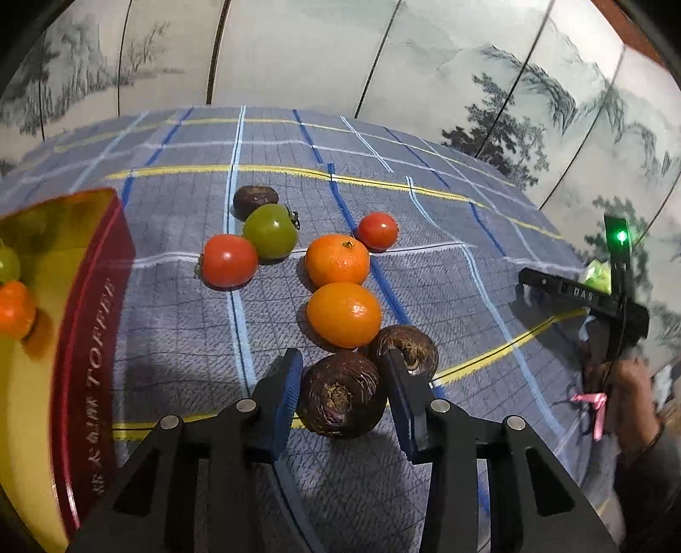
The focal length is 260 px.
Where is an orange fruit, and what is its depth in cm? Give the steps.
Position in the image: (344, 312)
Endpoints: (312, 296), (377, 332)
Span in pixels = sqrt((377 - 312)^2 + (332 - 296)^2) = 74 px
Physical span: about 3.9 cm
Depth = focal length * physical span / span in pixels = 260 * 3.9 / 74 = 13.7 cm
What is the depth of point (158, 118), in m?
0.30
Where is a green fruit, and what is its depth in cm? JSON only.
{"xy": [270, 227], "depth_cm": 15.3}
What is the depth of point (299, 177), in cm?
24.6
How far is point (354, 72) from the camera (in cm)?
62.8
